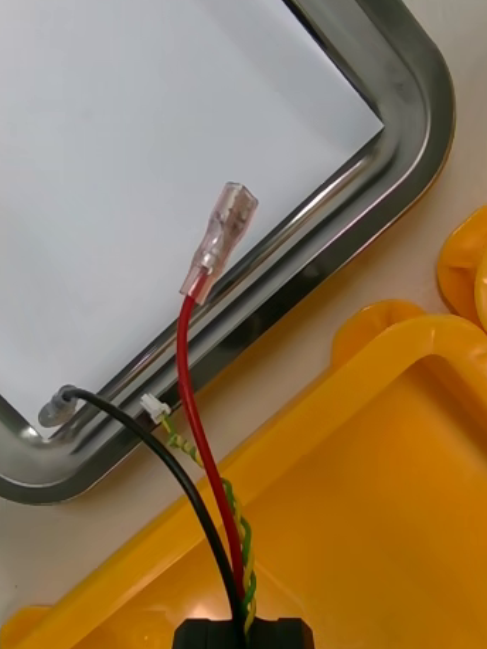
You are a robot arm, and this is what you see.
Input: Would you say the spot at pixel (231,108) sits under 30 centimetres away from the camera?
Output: yes
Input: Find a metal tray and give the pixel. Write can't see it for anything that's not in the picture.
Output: (415,97)
